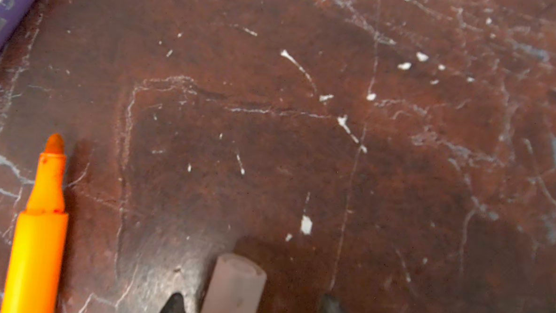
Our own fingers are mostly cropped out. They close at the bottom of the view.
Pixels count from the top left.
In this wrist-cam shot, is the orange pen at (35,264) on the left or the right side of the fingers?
Left
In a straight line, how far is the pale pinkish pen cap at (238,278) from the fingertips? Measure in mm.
9 mm
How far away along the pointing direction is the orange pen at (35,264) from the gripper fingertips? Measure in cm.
1.4 cm
